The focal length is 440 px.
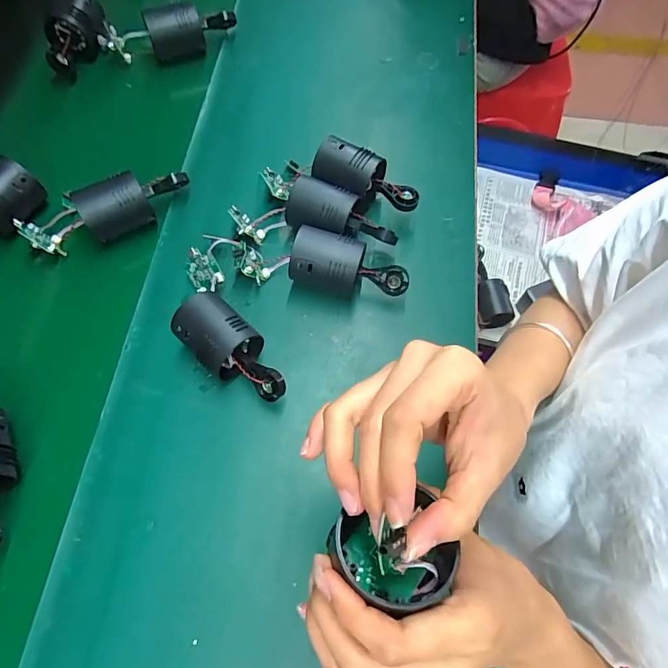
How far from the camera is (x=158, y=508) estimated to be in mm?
378

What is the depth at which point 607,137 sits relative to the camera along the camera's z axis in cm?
191.6

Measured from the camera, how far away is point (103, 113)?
0.715 metres

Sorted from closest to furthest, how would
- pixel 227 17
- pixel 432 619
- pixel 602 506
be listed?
pixel 432 619 < pixel 602 506 < pixel 227 17

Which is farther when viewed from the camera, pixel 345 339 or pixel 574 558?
pixel 345 339

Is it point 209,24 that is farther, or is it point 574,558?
point 209,24

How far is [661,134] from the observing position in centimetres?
191.1

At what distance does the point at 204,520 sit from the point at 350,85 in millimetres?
557

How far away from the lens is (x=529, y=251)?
2.731ft

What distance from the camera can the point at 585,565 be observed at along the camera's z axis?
277 mm

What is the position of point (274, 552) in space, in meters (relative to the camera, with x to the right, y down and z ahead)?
(-0.051, 0.193, 0.374)

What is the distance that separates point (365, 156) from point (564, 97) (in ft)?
2.917

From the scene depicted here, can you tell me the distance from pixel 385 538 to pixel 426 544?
19mm

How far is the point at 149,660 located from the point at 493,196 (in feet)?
2.943

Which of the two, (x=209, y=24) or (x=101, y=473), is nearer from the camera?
(x=101, y=473)

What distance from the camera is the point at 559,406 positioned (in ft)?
0.986

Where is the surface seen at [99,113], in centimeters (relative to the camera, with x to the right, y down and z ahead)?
(-35.8, -33.4, 71.5)

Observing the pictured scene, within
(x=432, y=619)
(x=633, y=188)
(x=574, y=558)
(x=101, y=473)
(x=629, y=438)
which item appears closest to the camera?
(x=432, y=619)

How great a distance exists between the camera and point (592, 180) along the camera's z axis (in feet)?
2.903

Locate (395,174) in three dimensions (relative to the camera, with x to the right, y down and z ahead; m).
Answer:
(0.076, -0.190, 0.550)

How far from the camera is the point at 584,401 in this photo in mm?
270

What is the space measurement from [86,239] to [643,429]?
0.533 m

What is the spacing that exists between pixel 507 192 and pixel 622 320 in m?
0.705
